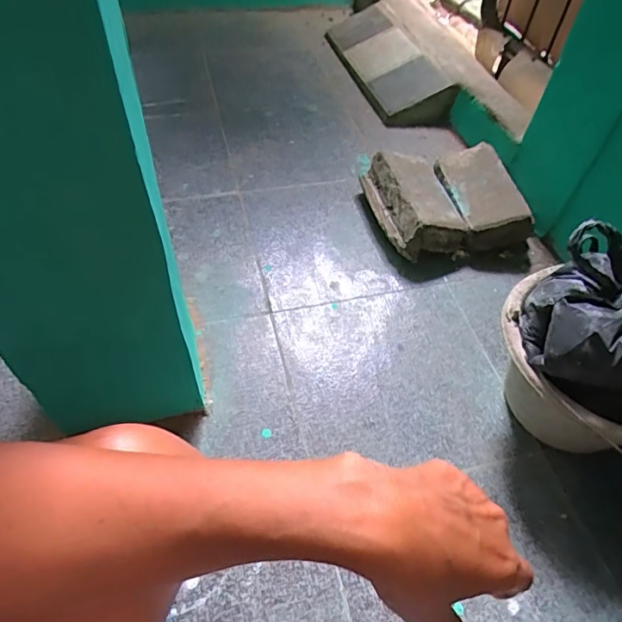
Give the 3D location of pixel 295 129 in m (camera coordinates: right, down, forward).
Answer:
(-0.033, -0.396, 1.052)

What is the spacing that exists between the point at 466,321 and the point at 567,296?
0.249m

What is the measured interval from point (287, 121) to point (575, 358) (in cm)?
80.4

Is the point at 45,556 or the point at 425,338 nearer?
the point at 45,556

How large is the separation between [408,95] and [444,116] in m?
0.100

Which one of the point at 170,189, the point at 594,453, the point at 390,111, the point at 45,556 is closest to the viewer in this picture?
the point at 45,556

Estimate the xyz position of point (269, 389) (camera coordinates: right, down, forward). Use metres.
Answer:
(-0.058, 0.110, 0.673)

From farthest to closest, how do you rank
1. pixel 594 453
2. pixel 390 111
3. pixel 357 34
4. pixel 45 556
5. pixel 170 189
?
pixel 357 34
pixel 390 111
pixel 170 189
pixel 594 453
pixel 45 556

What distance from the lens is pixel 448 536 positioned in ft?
0.706

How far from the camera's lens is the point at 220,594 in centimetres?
51.8

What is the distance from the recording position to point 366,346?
727mm

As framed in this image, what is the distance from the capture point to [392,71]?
1165mm

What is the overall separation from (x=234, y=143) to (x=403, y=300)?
0.522 meters

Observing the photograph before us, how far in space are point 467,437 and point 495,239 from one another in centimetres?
36.4

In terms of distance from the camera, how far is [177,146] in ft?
3.361

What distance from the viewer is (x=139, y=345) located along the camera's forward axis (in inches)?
20.30

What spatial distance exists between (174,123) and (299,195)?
1.252ft

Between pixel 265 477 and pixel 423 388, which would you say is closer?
pixel 265 477

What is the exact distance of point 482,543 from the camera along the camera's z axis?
0.757 feet

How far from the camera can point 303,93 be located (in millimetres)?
1124

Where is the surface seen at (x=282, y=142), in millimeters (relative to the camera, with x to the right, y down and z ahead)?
(-62, -360, 1030)

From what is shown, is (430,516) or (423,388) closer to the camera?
(430,516)

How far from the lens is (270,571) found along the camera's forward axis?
0.537 m
